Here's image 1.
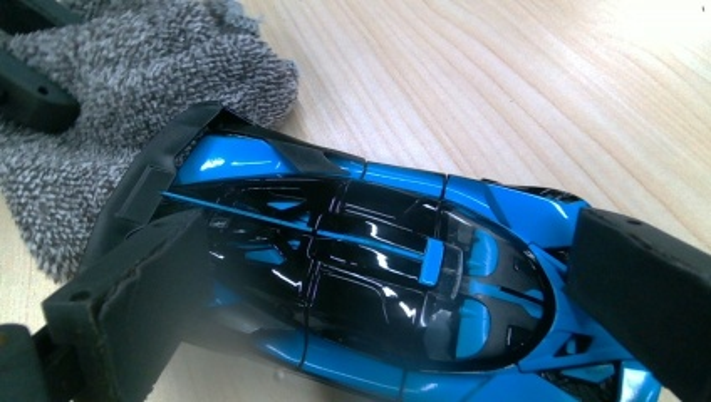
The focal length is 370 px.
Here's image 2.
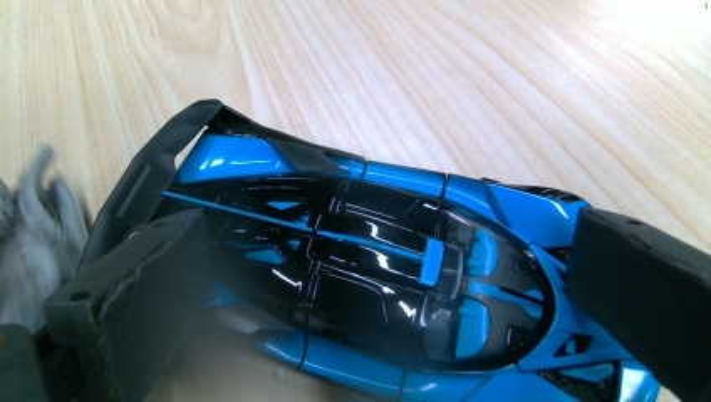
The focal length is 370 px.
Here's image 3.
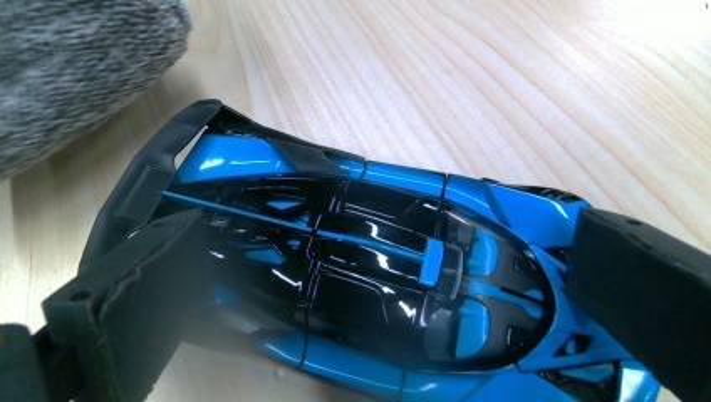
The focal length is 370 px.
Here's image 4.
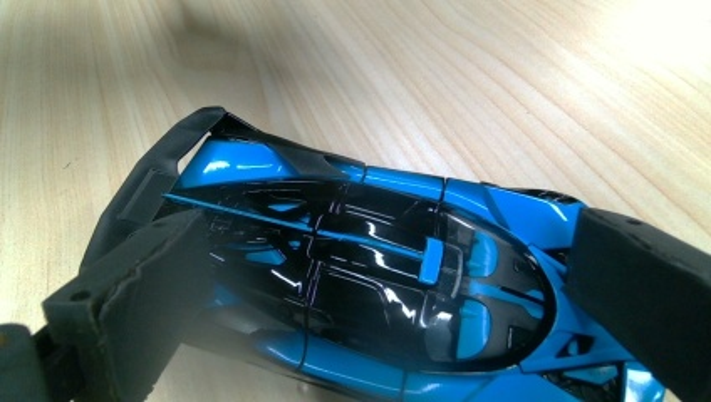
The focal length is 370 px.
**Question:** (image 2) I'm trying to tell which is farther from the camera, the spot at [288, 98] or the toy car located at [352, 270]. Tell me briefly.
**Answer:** The spot at [288, 98] lies farther out.

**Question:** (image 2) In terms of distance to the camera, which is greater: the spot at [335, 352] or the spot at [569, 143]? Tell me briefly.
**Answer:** Looks like the spot at [569, 143].

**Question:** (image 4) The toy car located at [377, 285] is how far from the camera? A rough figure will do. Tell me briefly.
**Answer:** Somewhere near 9cm.

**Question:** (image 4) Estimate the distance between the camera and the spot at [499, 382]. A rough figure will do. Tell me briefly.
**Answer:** 8cm, roughly.

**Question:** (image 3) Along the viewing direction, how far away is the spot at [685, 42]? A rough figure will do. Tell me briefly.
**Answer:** It's 16cm away.

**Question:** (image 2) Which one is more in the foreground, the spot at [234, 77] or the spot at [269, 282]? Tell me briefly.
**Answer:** Going with the spot at [269, 282].

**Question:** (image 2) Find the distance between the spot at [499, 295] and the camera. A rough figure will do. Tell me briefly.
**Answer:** Maybe 9cm.

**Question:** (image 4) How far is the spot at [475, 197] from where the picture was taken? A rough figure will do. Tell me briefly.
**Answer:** Estimated at 10cm.

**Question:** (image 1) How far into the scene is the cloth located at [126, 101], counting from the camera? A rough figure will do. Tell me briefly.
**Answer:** Its depth is about 12cm.

